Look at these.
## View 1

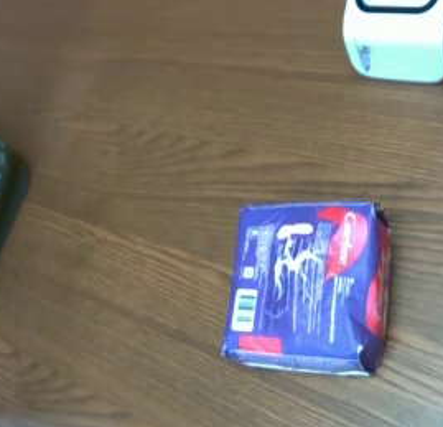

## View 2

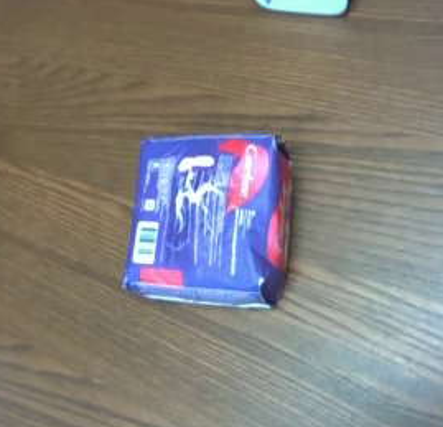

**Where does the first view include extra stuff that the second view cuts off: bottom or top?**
top

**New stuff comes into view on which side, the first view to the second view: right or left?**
right

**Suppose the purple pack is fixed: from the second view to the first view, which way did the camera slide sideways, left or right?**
left

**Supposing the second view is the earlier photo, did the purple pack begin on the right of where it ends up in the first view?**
no

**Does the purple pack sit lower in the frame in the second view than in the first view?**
no

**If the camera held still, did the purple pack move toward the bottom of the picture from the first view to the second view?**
no

